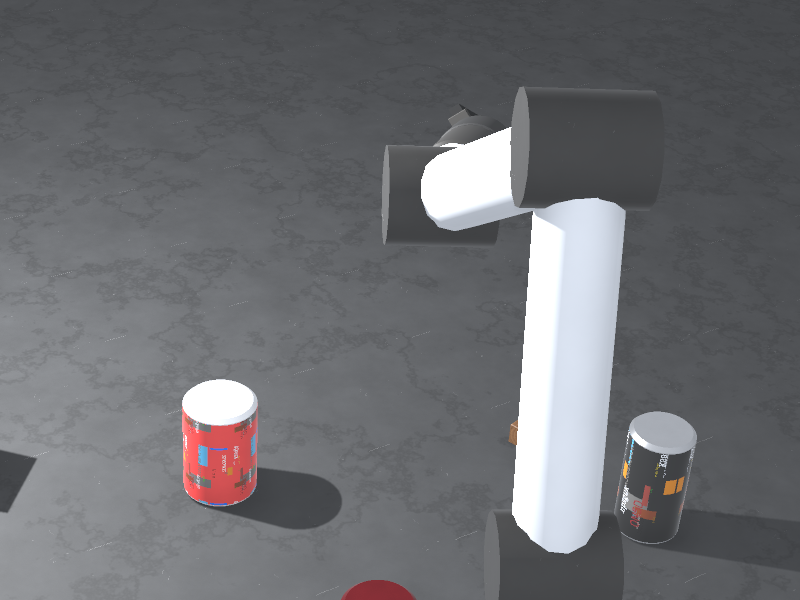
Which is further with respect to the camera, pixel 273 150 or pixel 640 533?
pixel 273 150

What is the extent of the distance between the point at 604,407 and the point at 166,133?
3.987ft

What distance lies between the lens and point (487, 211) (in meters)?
1.23

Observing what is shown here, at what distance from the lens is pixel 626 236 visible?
2045 mm

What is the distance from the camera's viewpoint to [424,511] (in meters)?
1.54

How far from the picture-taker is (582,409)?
45.11 inches

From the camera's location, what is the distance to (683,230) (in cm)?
206.8

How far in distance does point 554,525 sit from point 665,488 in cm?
33.3

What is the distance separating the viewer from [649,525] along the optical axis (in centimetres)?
150.0

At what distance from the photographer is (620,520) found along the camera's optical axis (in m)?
1.52

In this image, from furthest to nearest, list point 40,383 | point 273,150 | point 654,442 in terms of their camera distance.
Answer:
point 273,150 → point 40,383 → point 654,442

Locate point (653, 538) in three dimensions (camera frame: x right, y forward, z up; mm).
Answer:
(252, 1509, -238)

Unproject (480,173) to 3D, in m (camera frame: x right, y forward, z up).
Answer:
(0.064, 1.204, 0.101)

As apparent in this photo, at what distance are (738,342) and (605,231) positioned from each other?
0.78 meters

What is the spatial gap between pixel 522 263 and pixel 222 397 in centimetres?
59.5

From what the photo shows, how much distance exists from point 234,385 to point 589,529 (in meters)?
0.47

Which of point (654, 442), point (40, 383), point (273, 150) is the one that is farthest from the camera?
point (273, 150)

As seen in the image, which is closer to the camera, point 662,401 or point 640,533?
point 640,533

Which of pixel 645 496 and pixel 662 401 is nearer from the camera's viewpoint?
pixel 645 496

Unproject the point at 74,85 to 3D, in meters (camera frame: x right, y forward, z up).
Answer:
(-0.503, 2.339, 0.331)

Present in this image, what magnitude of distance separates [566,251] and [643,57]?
1534 millimetres

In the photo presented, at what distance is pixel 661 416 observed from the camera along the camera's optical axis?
4.904 feet

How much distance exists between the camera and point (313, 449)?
161.3cm
